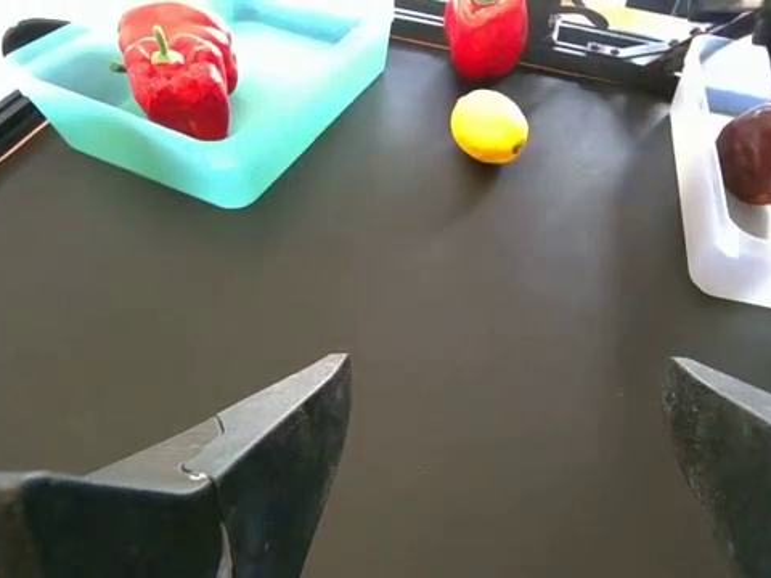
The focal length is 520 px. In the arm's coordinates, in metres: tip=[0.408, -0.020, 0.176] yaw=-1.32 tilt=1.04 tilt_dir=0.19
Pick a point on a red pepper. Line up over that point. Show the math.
Red pepper: pixel (484, 23)
Spot straight below the gripper: (430, 569)
Offset right in the image ≈ 0.032 m
Offset up in the image ≈ 0.417 m
Image right, in the arm's axes = (cos(yaw), sin(yaw)) = (cos(-1.32), sin(-1.32)) = (0.248, -0.969)
Image up, in the arm's axes = (-sin(yaw), cos(yaw)) = (0.969, 0.248)
Move = offset right · image right + offset up · image up = 0.032 · (0.248, -0.969) + 0.417 · (0.969, 0.248) = (0.412, 0.072) m
Target = tip + move = (0.408, -0.020) + (0.412, 0.072) = (0.820, 0.052) m
Length of the move = √(0.412² + 0.072²) = 0.418 m
Lined up to begin with (within 0.02 m)? 0.418 ≥ 0.02, so no
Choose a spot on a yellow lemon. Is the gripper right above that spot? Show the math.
Yellow lemon: pixel (487, 119)
Spot straight below the gripper: (430, 569)
Offset right in the image ≈ 0.033 m
Offset up in the image ≈ 0.306 m
Image right, in the arm's axes = (cos(yaw), sin(yaw)) = (cos(-1.32), sin(-1.32)) = (0.248, -0.969)
Image up, in the arm's axes = (-sin(yaw), cos(yaw)) = (0.969, 0.248)
Move = offset right · image right + offset up · image up = 0.033 · (0.248, -0.969) + 0.306 · (0.969, 0.248) = (0.305, 0.044) m
Target = tip + move = (0.408, -0.020) + (0.305, 0.044) = (0.713, 0.024) m
Length of the move = √(0.305² + 0.044²) = 0.308 m
Lined up (within 0.02 m)? 0.308 ≥ 0.02, so no
